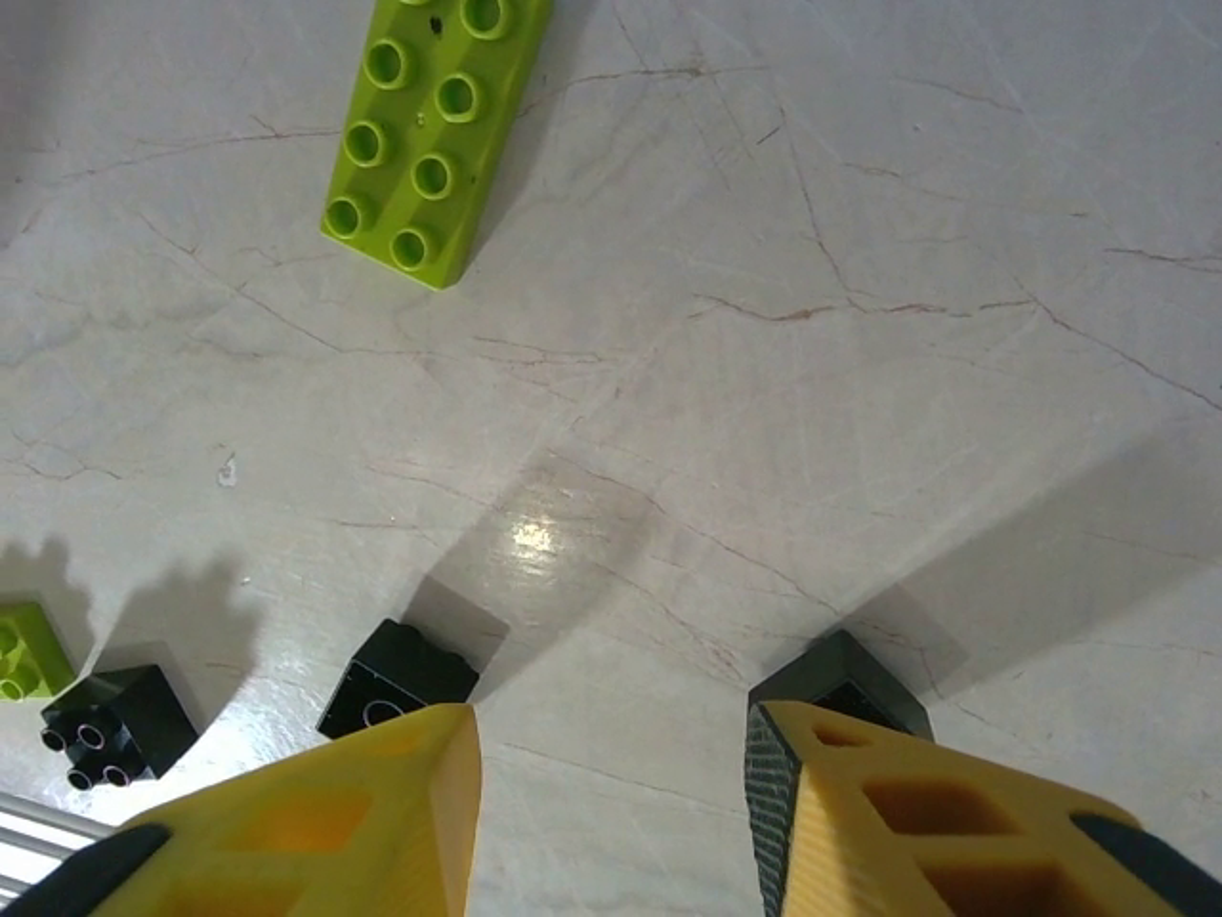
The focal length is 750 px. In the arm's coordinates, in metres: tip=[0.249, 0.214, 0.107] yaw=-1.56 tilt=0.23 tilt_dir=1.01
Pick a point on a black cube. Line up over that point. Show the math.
Black cube: pixel (841, 673)
Going straight down, the gripper lands at: (687, 477)
Offset right in the image ≈ 0.038 m
Offset up in the image ≈ -0.037 m
Image right, in the arm's axes = (cos(yaw), sin(yaw)) = (cos(-1.56), sin(-1.56)) = (0.011, -1.000)
Image up, in the arm's axes = (-sin(yaw), cos(yaw)) = (1.000, 0.011)
Move = offset right × image right + offset up × image up = 0.038 × (0.011, -1.000) + (-0.037) × (1.000, 0.011) = (-0.037, -0.038) m
Target = tip + move = (0.249, 0.214) + (-0.037, -0.038) = (0.212, 0.176) m
Length of the move = √((-0.037)² + (-0.038)²) = 0.053 m
Lined up to begin with (within 0.02 m)? 0.053 ≥ 0.02, so no
